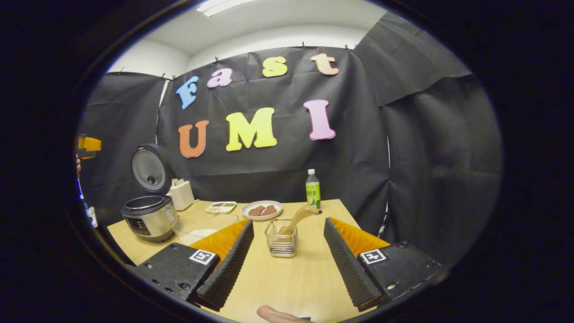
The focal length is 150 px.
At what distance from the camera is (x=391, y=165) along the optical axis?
788mm

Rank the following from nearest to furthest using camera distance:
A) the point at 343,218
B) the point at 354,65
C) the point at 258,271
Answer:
the point at 258,271 < the point at 343,218 < the point at 354,65

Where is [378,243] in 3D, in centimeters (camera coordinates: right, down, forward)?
(7.4, 7.3, 8.3)

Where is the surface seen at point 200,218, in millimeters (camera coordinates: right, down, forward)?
(-441, 307, 571)

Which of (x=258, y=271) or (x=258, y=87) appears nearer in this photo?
(x=258, y=271)

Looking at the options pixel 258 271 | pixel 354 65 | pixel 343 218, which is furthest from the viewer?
pixel 354 65

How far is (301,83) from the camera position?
2.903ft

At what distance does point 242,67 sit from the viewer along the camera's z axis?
897 millimetres

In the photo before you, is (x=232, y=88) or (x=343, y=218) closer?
(x=343, y=218)

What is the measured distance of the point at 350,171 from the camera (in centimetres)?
86.6

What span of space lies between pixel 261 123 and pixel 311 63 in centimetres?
70.4

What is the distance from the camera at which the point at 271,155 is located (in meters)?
0.916

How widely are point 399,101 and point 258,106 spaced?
957 millimetres

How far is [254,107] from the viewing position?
93.3 cm

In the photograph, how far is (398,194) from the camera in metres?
0.716

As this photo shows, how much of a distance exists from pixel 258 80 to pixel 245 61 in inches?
11.92

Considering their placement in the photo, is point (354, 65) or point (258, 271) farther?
point (354, 65)

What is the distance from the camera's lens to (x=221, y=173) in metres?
0.922

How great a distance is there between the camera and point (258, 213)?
2.104 ft

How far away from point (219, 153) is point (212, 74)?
33.22 inches

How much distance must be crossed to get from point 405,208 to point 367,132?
2.067ft

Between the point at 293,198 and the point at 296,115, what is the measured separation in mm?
622

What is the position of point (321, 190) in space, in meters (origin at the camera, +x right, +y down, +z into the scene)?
(0.216, 0.194, 0.899)
